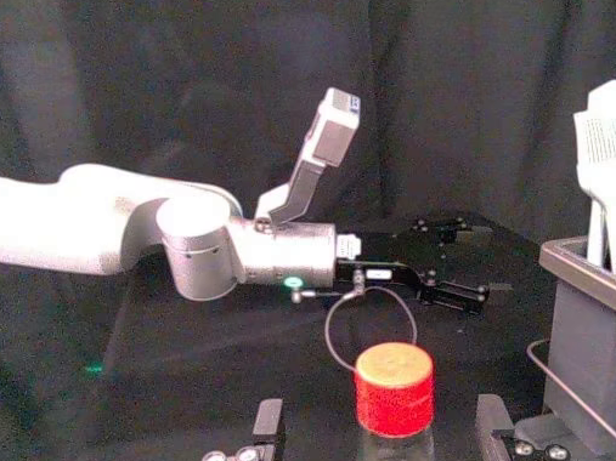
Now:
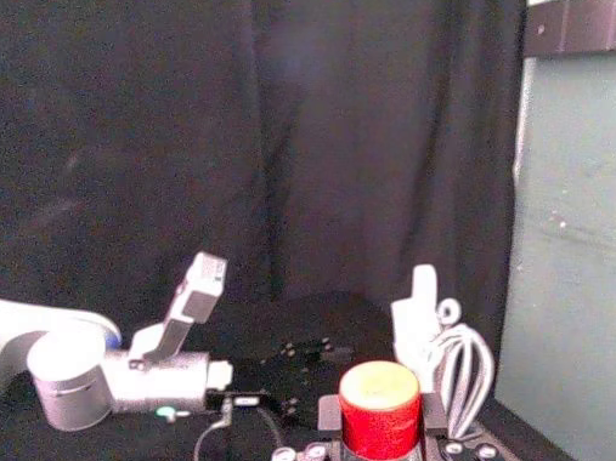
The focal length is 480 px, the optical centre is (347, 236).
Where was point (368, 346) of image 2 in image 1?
[494, 254]
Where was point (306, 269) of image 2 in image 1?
[419, 185]
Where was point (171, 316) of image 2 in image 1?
[301, 160]
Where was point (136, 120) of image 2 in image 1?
[243, 22]
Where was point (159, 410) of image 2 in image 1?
[287, 280]
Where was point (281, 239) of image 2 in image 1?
[392, 151]
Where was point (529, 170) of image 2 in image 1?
out of view
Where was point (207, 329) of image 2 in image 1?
hidden
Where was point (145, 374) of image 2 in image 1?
[271, 239]
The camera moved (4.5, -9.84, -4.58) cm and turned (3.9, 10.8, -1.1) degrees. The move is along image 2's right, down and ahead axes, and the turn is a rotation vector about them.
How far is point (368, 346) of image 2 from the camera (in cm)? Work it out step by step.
In image 1: (494, 254)
Lens distortion: small
With the camera's turn undone = (494, 254) rotated by (-3.9, -10.8, 1.1) degrees = (399, 288)
Parallax in y = 288 - 346 = -58 px
Pixels from centre = 288 - 236 = 52 px
Depth = (focal length * move down - pixels from centre * move ahead) / parallax = (480 * (-9.84) - 52 * (-4.58)) / (-58) = (-4723.2 - (-238.16)) / (-58) = -4485.04 / (-58) = 77.3 cm
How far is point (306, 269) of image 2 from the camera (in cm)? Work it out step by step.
In image 1: (419, 185)
Lens distortion: small
With the camera's turn undone = (419, 185) rotated by (-3.9, -10.8, 1.1) degrees = (328, 219)
Parallax in y = 219 - 269 = -50 px
Pixels from centre = 219 - 236 = -17 px
Depth = (focal length * move down - pixels from centre * move ahead) / parallax = (480 * (-9.84) - (-17) * (-4.58)) / (-50) = (-4723.2 - 77.86) / (-50) = -4801.06 / (-50) = 96.0 cm
